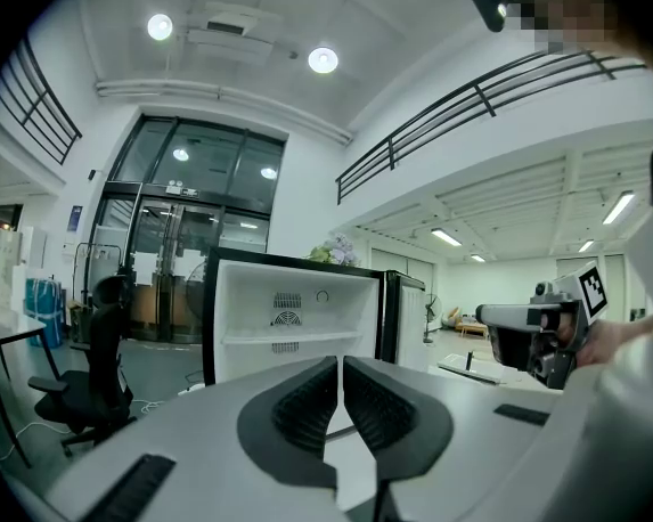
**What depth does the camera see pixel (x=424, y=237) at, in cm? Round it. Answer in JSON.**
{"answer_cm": 377}

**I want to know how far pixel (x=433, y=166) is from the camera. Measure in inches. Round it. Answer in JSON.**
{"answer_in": 65}

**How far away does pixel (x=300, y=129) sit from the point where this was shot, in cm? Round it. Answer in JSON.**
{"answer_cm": 343}

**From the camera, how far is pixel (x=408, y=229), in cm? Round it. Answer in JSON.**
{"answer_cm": 349}

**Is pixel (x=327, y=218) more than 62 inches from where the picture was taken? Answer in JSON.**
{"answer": true}

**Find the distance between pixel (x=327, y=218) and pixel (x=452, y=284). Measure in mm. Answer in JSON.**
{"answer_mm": 4824}

